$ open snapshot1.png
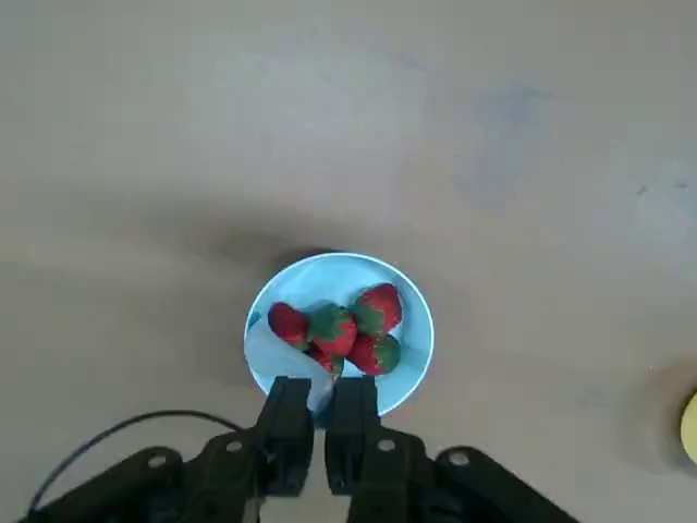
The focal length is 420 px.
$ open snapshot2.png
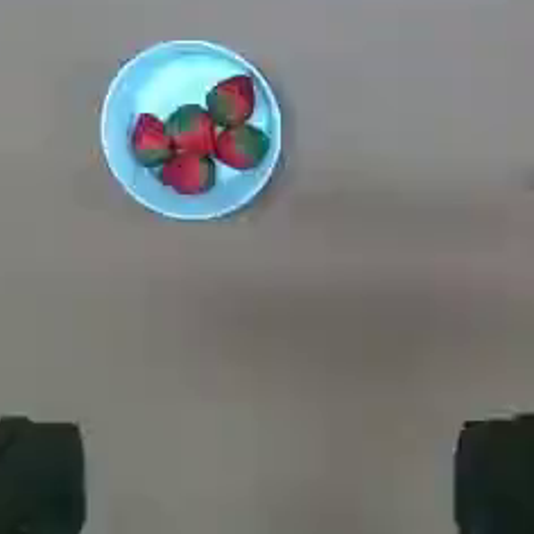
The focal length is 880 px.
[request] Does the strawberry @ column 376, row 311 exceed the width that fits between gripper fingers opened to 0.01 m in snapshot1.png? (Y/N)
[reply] Y
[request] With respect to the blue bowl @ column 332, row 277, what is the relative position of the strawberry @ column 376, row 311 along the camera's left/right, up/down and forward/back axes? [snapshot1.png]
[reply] Right 0.029 m, down 0.021 m and back 0.018 m
